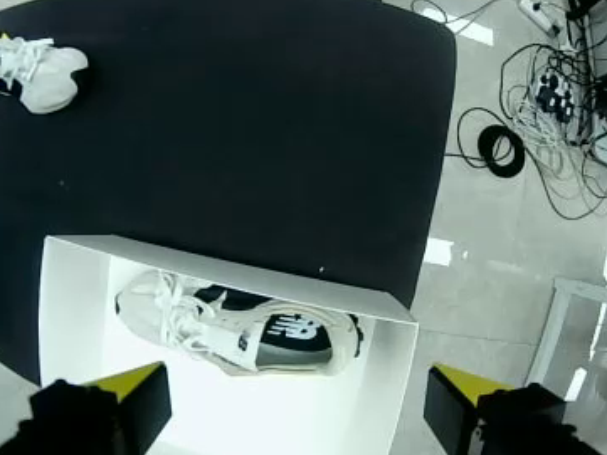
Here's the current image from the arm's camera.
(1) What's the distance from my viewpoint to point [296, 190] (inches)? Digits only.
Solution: 16.8
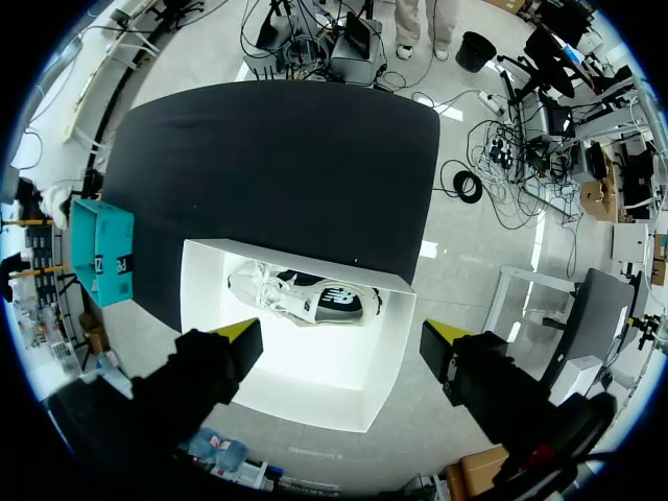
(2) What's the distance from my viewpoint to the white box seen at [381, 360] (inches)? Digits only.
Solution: 14.9
